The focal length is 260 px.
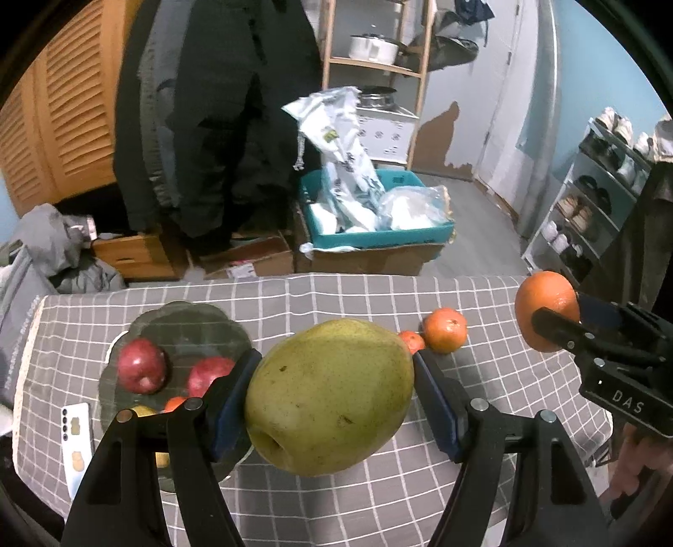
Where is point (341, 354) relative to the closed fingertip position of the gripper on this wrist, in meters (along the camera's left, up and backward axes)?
(-0.002, 0.011, 0.046)

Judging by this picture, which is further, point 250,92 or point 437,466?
point 250,92

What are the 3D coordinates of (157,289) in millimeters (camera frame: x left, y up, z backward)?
(287, -9, -346)

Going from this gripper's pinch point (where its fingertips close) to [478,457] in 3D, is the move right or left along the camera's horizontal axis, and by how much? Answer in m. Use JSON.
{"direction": "right", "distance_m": 0.038}

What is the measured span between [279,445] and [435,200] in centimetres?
59.4

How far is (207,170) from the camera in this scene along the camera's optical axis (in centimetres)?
44.3

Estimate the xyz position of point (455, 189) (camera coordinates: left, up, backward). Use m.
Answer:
(-0.831, 0.648, -1.553)

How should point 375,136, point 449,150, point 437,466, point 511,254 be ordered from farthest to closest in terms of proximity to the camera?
point 449,150
point 511,254
point 375,136
point 437,466

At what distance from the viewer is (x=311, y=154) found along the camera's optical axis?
2.045 ft

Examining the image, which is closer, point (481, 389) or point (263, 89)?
point (481, 389)

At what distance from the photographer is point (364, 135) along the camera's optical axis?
656 mm

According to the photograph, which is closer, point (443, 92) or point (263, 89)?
point (263, 89)

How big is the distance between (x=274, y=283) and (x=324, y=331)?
29.6 centimetres

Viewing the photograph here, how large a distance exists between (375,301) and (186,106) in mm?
490

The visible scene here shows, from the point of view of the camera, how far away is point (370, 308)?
37.8 centimetres

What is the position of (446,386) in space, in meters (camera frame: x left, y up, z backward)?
(-0.040, -0.036, -0.080)

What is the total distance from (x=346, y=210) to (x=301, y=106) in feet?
0.833

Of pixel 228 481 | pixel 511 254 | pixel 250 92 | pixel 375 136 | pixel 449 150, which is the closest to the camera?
pixel 228 481

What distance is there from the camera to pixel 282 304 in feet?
1.163

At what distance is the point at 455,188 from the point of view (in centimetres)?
156.2

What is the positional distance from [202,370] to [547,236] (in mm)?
1413

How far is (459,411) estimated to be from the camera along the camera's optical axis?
0.067 meters

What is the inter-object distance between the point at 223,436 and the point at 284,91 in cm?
59.0

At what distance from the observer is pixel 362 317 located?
367mm

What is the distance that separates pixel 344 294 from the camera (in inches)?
15.03

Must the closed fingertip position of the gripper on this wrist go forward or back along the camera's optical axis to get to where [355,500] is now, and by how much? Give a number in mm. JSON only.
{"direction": "forward", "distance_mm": 71}

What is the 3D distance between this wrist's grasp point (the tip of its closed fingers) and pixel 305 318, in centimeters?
21.3
